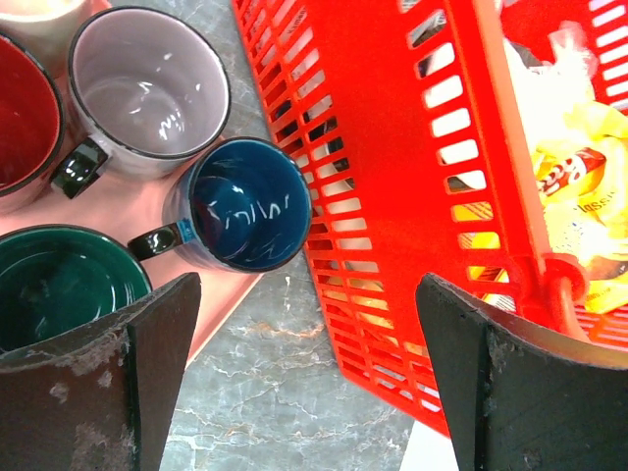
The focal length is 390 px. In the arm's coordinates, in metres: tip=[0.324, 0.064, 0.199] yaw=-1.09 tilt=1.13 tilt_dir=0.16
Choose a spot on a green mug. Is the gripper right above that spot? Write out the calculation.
Green mug: pixel (66, 275)
Spot straight below the gripper: (175, 288)
Gap right in the image ≈ -0.075 m
Gap up in the image ≈ 0.008 m
Image right, in the arm's axes = (cos(yaw), sin(yaw)) = (cos(-1.09), sin(-1.09)) = (0.462, -0.887)
Image up, in the arm's axes = (-sin(yaw), cos(yaw)) = (0.887, 0.462)
Move = gap right * image right + gap up * image up = -0.075 * (0.462, -0.887) + 0.008 * (0.887, 0.462) = (-0.028, 0.070) m
Target = tip + move = (0.324, 0.064) + (-0.028, 0.070) = (0.296, 0.134) m
Distance to move = sqrt((-0.028)^2 + 0.070^2) = 0.075 m
Lined up (within 0.02 m)? 0.075 >= 0.02, so no
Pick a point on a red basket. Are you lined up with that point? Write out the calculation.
Red basket: pixel (337, 64)
Spot straight below the gripper: (175, 288)
Gap right in the image ≈ 0.061 m
Gap up in the image ≈ 0.142 m
Image right, in the arm's axes = (cos(yaw), sin(yaw)) = (cos(-1.09), sin(-1.09)) = (0.462, -0.887)
Image up, in the arm's axes = (-sin(yaw), cos(yaw)) = (0.887, 0.462)
Move = gap right * image right + gap up * image up = 0.061 * (0.462, -0.887) + 0.142 * (0.887, 0.462) = (0.154, 0.011) m
Target = tip + move = (0.324, 0.064) + (0.154, 0.011) = (0.478, 0.075) m
Distance to move = sqrt(0.154^2 + 0.011^2) = 0.154 m
Lined up (within 0.02 m)? 0.154 >= 0.02, so no
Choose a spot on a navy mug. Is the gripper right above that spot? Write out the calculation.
Navy mug: pixel (236, 215)
Spot straight below the gripper: (175, 288)
Gap right in the image ≈ 0.046 m
Gap up in the image ≈ 0.062 m
Image right, in the arm's axes = (cos(yaw), sin(yaw)) = (cos(-1.09), sin(-1.09)) = (0.462, -0.887)
Image up, in the arm's axes = (-sin(yaw), cos(yaw)) = (0.887, 0.462)
Move = gap right * image right + gap up * image up = 0.046 * (0.462, -0.887) + 0.062 * (0.887, 0.462) = (0.076, -0.012) m
Target = tip + move = (0.324, 0.064) + (0.076, -0.012) = (0.400, 0.052) m
Distance to move = sqrt(0.076^2 + (-0.012)^2) = 0.077 m
Lined up (within 0.02 m)? 0.077 >= 0.02, so no
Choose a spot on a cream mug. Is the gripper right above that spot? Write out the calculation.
Cream mug: pixel (44, 25)
Spot straight below the gripper: (175, 288)
Gap right in the image ≈ -0.095 m
Gap up in the image ≈ 0.130 m
Image right, in the arm's axes = (cos(yaw), sin(yaw)) = (cos(-1.09), sin(-1.09)) = (0.462, -0.887)
Image up, in the arm's axes = (-sin(yaw), cos(yaw)) = (0.887, 0.462)
Move = gap right * image right + gap up * image up = -0.095 * (0.462, -0.887) + 0.130 * (0.887, 0.462) = (0.071, 0.144) m
Target = tip + move = (0.324, 0.064) + (0.071, 0.144) = (0.395, 0.208) m
Distance to move = sqrt(0.071^2 + 0.144^2) = 0.161 m
Lined up (within 0.02 m)? 0.161 >= 0.02, so no
